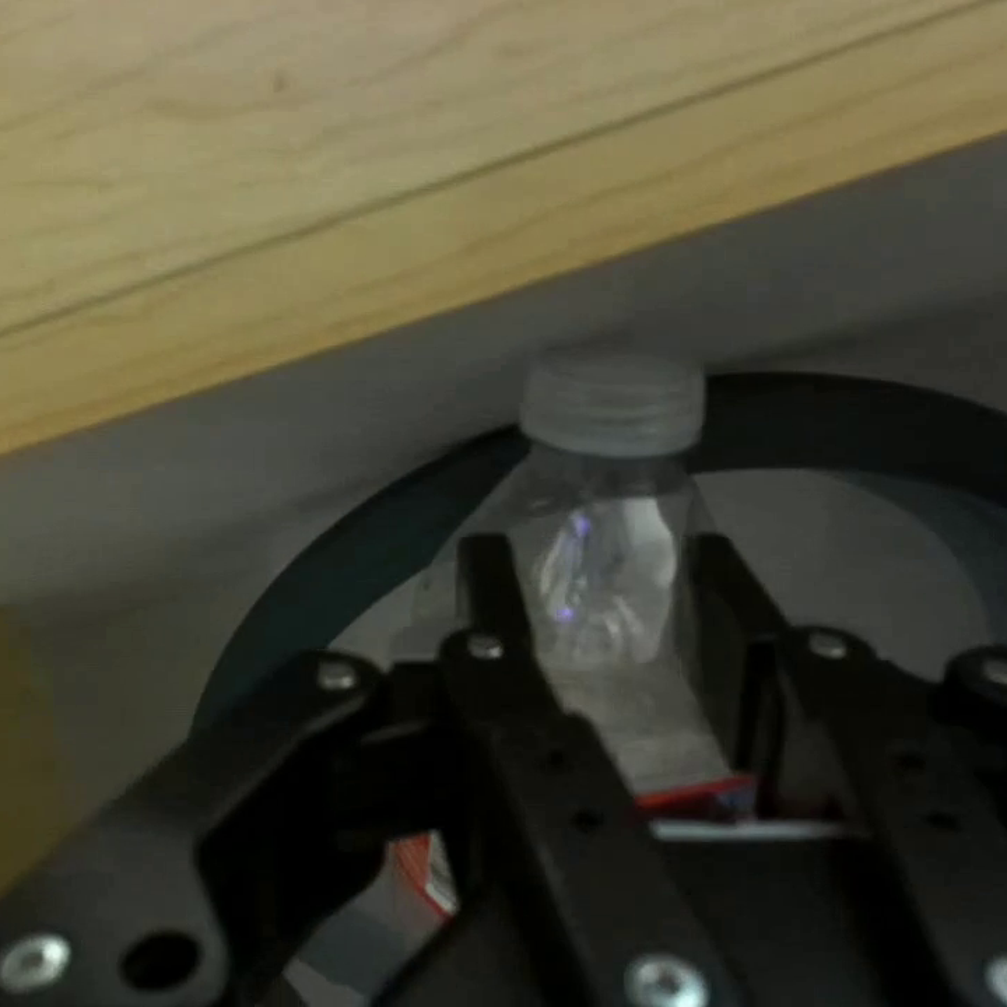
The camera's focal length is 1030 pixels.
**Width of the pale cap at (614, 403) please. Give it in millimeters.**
~18 mm

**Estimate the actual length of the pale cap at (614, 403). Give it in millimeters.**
~30 mm

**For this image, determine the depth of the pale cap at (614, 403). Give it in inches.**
~6.5 in

